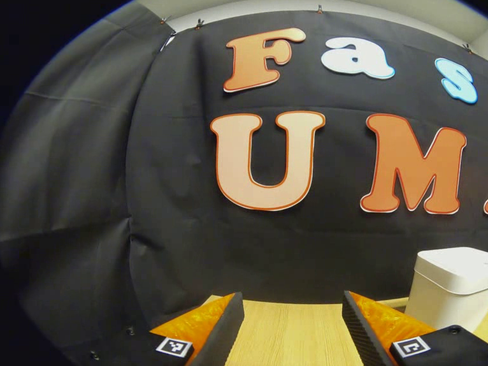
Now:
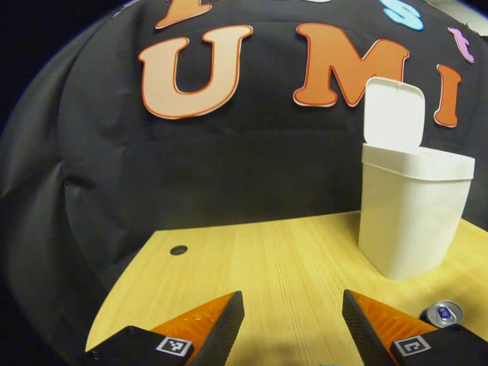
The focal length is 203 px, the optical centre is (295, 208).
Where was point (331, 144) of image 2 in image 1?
[389, 243]
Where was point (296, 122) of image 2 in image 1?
[360, 227]
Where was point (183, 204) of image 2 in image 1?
[245, 282]
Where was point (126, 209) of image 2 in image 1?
[187, 275]
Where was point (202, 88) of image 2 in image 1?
[277, 183]
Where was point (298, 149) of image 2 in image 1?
[359, 248]
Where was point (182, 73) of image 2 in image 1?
[256, 158]
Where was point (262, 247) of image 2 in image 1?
[314, 331]
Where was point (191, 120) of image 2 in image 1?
[264, 212]
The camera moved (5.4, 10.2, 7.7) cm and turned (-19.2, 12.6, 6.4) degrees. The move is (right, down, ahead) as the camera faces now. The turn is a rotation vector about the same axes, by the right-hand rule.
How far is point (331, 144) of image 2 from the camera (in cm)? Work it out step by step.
In image 1: (389, 243)
Lens distortion: too large to triangulate
Depth ≈ 55.2 cm
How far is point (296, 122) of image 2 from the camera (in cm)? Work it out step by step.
In image 1: (360, 227)
Lens distortion: too large to triangulate
Depth ≈ 49.8 cm
